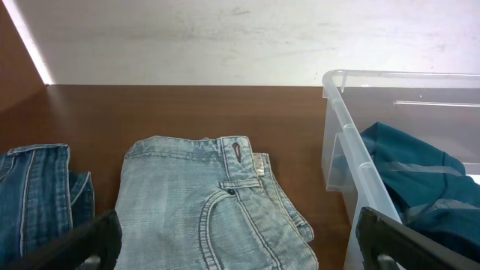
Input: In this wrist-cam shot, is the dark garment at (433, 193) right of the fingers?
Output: yes
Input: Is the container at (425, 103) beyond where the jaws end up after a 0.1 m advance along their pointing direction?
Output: yes
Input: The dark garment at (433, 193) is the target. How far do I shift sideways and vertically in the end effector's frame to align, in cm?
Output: 18.0 right; 7.5 down
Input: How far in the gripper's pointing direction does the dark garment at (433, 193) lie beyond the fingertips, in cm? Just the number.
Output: 10.7
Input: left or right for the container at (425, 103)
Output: right
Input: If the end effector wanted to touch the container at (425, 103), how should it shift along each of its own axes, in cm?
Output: 24.5 right; 3.0 down; 23.5 forward
